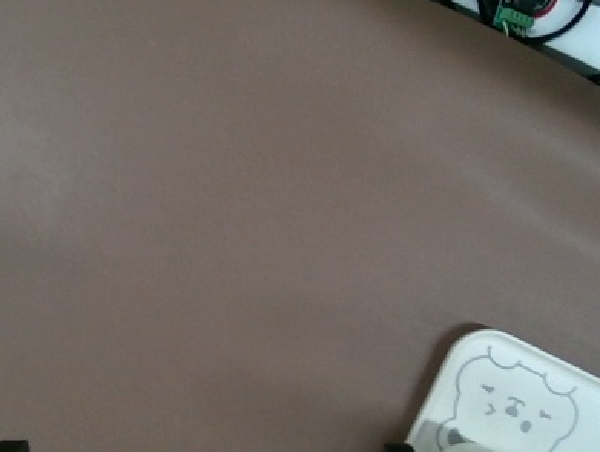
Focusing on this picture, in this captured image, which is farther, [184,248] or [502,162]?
[502,162]

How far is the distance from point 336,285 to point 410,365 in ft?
0.275

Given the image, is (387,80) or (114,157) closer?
(114,157)

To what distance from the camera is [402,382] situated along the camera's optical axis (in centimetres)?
45.8

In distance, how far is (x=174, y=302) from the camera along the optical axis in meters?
0.434

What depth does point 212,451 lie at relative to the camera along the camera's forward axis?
0.436 metres

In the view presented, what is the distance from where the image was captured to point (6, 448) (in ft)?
0.448

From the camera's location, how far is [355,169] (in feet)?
1.497

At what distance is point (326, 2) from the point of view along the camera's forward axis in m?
0.456

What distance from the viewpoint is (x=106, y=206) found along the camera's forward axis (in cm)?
42.8

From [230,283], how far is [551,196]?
0.256 meters

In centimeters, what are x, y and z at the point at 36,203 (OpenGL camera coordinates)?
(-19.4, 1.6, -42.1)

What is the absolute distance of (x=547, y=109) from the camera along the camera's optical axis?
1.571ft

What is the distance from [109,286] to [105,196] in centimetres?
6.7

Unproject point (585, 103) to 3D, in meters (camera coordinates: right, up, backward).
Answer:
(0.219, 0.093, -0.483)

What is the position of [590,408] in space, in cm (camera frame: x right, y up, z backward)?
(22.4, -14.2, -47.6)

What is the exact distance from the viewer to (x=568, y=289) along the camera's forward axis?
479mm

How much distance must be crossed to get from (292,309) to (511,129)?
0.713 feet

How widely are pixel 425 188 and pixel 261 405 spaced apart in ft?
0.674

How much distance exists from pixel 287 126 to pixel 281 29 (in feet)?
0.237
